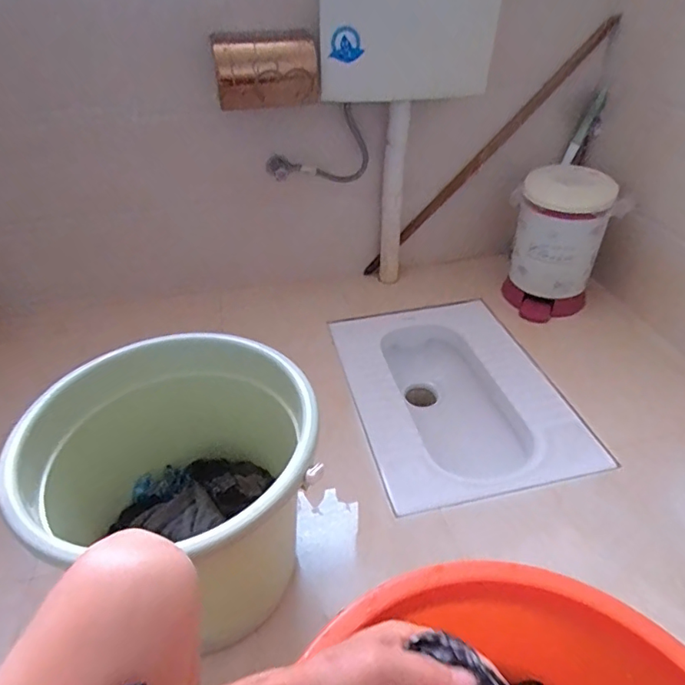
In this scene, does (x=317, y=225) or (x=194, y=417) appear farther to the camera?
(x=317, y=225)

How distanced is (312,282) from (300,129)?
421mm

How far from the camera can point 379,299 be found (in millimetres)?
1524

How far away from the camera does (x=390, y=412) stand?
3.630 feet

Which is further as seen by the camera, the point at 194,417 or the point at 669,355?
the point at 669,355

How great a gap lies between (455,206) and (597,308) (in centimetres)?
45.6

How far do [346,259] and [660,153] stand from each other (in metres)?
0.781

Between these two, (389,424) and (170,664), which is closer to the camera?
(170,664)

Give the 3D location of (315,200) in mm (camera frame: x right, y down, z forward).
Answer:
(-70, -368, 1353)

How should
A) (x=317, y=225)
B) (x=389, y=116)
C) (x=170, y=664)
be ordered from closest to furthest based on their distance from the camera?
(x=170, y=664), (x=389, y=116), (x=317, y=225)

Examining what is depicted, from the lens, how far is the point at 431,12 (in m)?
1.084

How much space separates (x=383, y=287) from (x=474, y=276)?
0.867 ft

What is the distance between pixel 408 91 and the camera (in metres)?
1.192

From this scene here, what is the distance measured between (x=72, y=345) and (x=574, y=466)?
119.6cm

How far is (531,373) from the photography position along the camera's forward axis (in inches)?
45.90

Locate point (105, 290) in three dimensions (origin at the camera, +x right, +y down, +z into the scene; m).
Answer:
(-0.612, -0.134, 1.354)

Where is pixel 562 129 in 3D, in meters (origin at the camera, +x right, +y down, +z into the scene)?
(0.570, -0.552, 1.358)

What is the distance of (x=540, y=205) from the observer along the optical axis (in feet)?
3.980

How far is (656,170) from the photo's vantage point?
1.187 metres

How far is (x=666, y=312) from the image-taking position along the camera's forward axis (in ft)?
3.896

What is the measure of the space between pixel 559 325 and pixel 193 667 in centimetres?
116.4

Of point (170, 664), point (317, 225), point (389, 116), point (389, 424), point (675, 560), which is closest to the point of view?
point (170, 664)

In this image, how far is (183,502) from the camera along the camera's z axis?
80.3 cm
